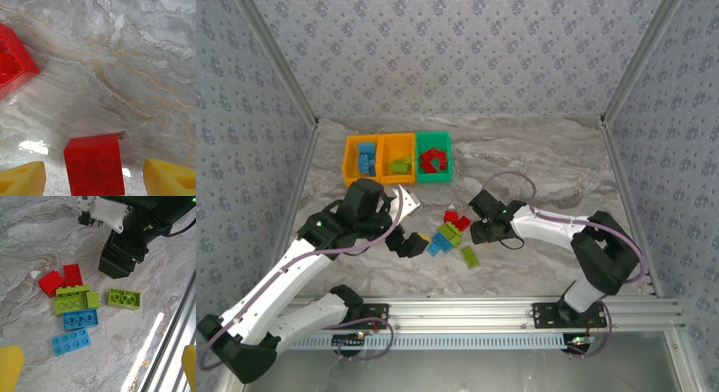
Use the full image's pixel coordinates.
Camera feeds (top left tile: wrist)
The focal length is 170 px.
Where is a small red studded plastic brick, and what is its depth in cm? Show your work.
Location: (94, 166)
Endpoints: (67, 171), (121, 164)
Size in the image = √((121 − 67)² + (171 − 164)²) = 54 px
True size ≈ 2.9 cm
Distance from the camera = focal length × true size ÷ size in the image = 170 × 2.9 ÷ 54 = 9.1 cm
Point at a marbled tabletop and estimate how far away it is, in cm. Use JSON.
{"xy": [147, 65], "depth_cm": 10.3}
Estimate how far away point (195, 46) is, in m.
0.099
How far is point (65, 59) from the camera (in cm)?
10.7
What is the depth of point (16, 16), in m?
0.106
